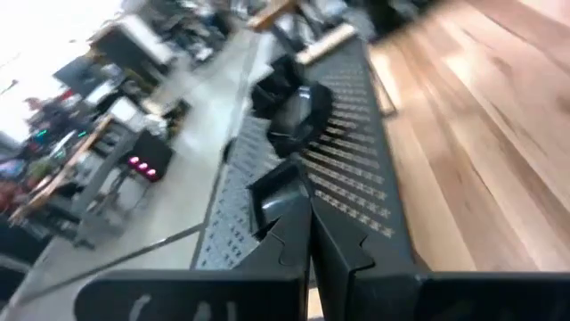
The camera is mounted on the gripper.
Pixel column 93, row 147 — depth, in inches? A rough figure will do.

~127 inches

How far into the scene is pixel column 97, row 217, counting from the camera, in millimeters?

~2950 millimeters

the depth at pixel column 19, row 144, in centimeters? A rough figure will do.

~311 centimeters

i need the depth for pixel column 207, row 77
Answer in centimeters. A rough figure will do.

~494 centimeters

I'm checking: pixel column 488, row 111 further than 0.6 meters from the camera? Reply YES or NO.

NO

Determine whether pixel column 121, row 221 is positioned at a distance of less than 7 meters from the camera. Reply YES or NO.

YES

